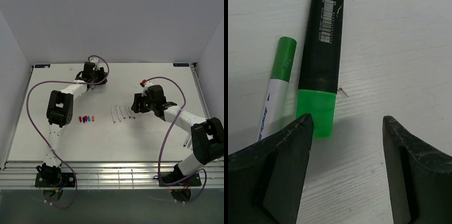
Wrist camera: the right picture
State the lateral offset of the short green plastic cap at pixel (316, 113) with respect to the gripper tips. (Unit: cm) left: 2.1 cm
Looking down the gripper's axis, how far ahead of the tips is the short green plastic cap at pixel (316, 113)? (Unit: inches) 0.3 in
